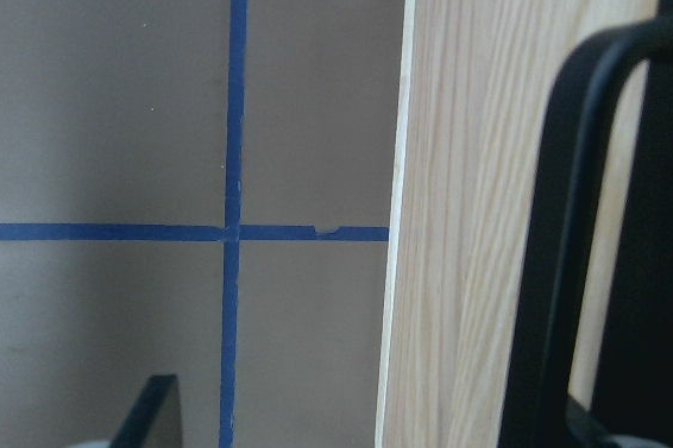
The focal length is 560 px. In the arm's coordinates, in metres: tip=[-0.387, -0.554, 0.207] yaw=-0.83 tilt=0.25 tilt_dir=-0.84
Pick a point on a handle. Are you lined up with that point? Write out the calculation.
Handle: at (552, 269)
Going straight down, the gripper lands at: (250, 250)
Offset right in the picture ≈ 0.026 m
Offset up in the picture ≈ 0.046 m, after correcting for the viewing angle (in raw pixels, the point is below the landing spot)
Picture right, in the arm's axes = (cos(yaw), sin(yaw)) = (cos(-0.83), sin(-0.83)) = (0.675, -0.738)
Picture up, in the arm's axes = (-sin(yaw), cos(yaw)) = (0.738, 0.675)
Move = offset right × picture right + offset up × picture up = 0.026 × (0.675, -0.738) + 0.046 × (0.738, 0.675) = (0.051, 0.012) m
Target = tip + move = (-0.387, -0.554) + (0.051, 0.012) = (-0.336, -0.542) m
Length of the move = √(0.051² + 0.012²) = 0.052 m
Lined up (within 0.02 m)? 0.052 ≥ 0.02, so no
